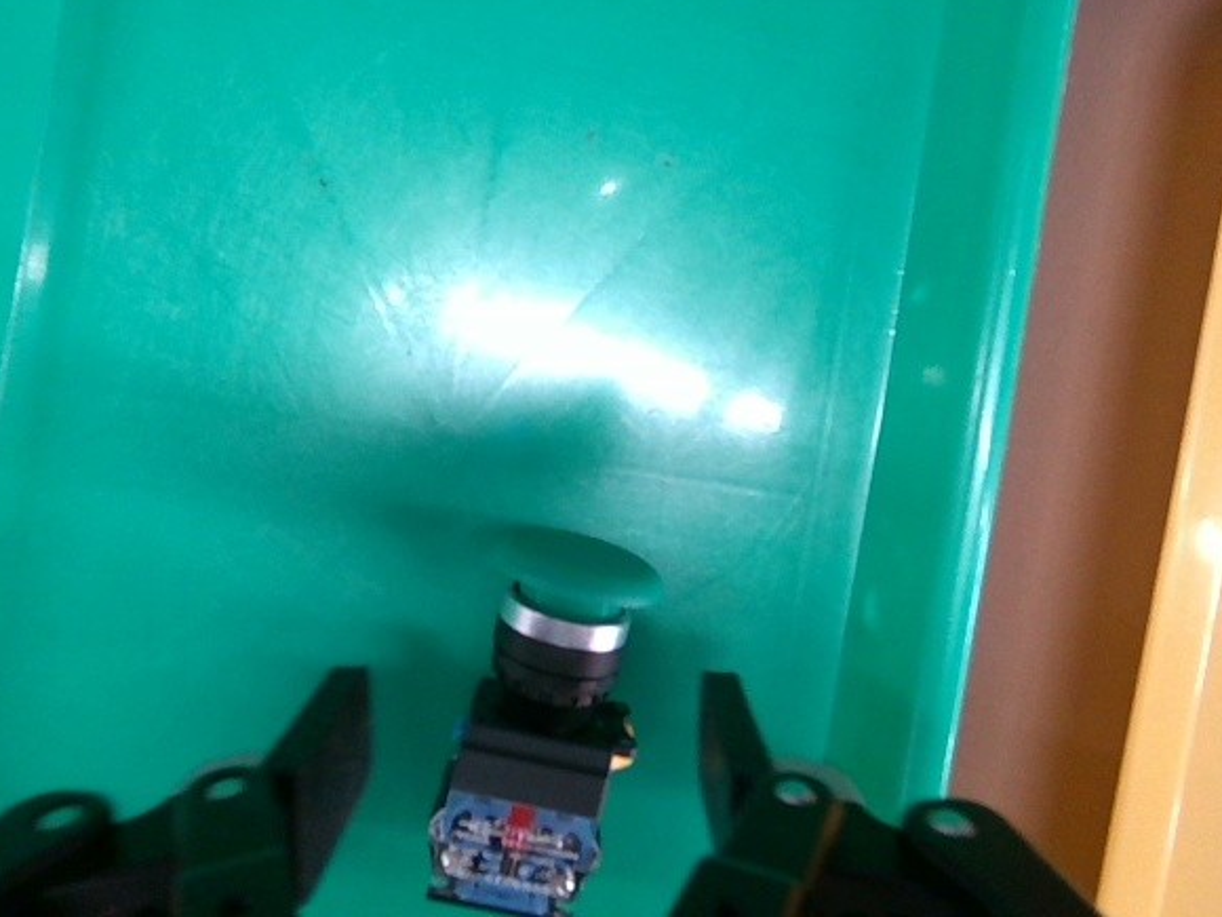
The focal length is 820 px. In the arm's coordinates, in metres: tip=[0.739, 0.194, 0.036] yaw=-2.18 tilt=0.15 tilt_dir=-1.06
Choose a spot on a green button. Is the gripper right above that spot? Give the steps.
Green button: at (546, 696)
Spot straight below the gripper: (538, 691)
Error right in the image ≈ 0.002 m
Error up in the image ≈ -0.001 m
Image right, in the arm's axes = (cos(yaw), sin(yaw)) = (cos(-2.18), sin(-2.18)) = (-0.572, -0.820)
Image up, in the arm's axes = (-sin(yaw), cos(yaw)) = (0.820, -0.572)
Move = error right × image right + error up × image up = 0.002 × (-0.572, -0.820) + (-0.001) × (0.820, -0.572) = (-0.002, -0.001) m
New position = tip + move = (0.739, 0.194) + (-0.002, -0.001) = (0.737, 0.193) m
Distance to move = √((-0.002)² + (-0.001)²) = 0.002 m
Lined up (within 0.02 m)? 0.002 < 0.02, so yes
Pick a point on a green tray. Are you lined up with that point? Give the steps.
Green tray: at (441, 222)
Spot straight below the gripper: (538, 691)
Error right in the image ≈ -0.023 m
Error up in the image ≈ 0.107 m
Image right, in the arm's axes = (cos(yaw), sin(yaw)) = (cos(-2.18), sin(-2.18)) = (-0.572, -0.820)
Image up, in the arm's axes = (-sin(yaw), cos(yaw)) = (0.820, -0.572)
Move = error right × image right + error up × image up = -0.023 × (-0.572, -0.820) + 0.107 × (0.820, -0.572) = (0.101, -0.042) m
New position = tip + move = (0.739, 0.194) + (0.101, -0.042) = (0.840, 0.152) m
Distance to move = √(0.101² + (-0.042)²) = 0.109 m
Lined up (within 0.02 m)? 0.109 ≥ 0.02, so no
